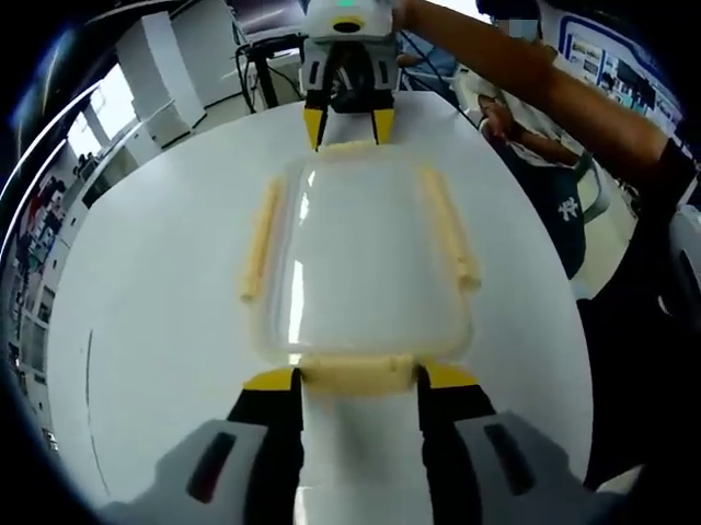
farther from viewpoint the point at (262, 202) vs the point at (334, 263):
the point at (262, 202)
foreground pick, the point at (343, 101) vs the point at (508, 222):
the point at (508, 222)
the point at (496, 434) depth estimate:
0.04 m
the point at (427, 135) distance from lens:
0.25 m
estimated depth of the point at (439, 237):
0.17 m
